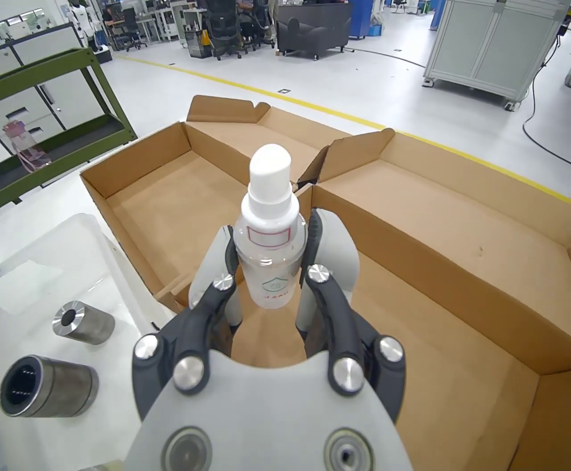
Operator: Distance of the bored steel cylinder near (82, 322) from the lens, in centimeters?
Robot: 21.3
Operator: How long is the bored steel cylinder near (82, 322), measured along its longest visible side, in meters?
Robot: 0.062
